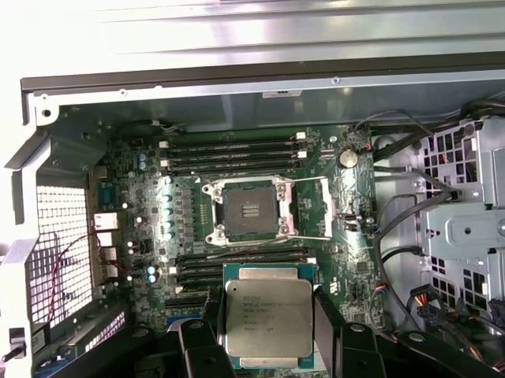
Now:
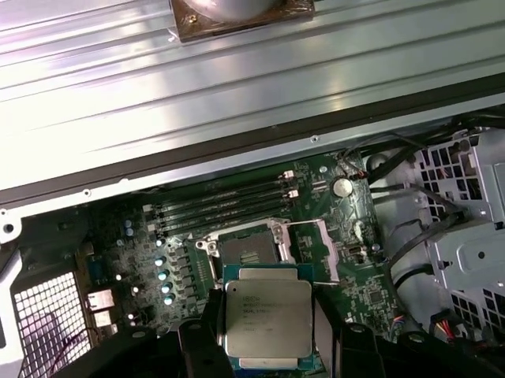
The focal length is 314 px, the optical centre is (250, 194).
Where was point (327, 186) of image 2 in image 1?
[334, 155]
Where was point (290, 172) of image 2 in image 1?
[302, 134]
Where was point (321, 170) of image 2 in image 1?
[331, 139]
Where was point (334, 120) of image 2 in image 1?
[356, 66]
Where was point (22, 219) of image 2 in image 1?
[60, 107]
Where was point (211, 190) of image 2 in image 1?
[225, 140]
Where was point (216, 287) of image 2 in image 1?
[215, 231]
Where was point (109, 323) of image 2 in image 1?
[109, 244]
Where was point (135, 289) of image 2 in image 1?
[138, 219]
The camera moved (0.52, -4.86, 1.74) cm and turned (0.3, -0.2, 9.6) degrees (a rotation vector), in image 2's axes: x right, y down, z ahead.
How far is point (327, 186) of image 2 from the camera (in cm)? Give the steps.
In image 1: (334, 155)
Lens distortion: small
Corrected for the turn = (334, 155) rotated by (-0.3, 0.2, -9.6) degrees = (328, 143)
Disparity in y = 143 - 186 = -43 px
Pixels from centre = 143 - 194 = -51 px
Depth = (focal length * move down - pixels from centre * move ahead) / disparity = (314 * (-4.86) - (-51) * 1.74) / (-43) = (-1526.04 - (-88.74)) / (-43) = -1437.3 / (-43) = 33.4 cm
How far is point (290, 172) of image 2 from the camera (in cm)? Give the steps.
In image 1: (302, 134)
Lens distortion: small
Corrected for the turn = (302, 134) rotated by (-0.3, 0.2, -9.6) degrees = (292, 128)
Disparity in y = 128 - 172 = -44 px
Pixels from centre = 128 - 194 = -66 px
Depth = (focal length * move down - pixels from centre * move ahead) / disparity = (314 * (-4.86) - (-66) * 1.74) / (-44) = (-1526.04 - (-114.84)) / (-44) = -1411.2 / (-44) = 32.1 cm
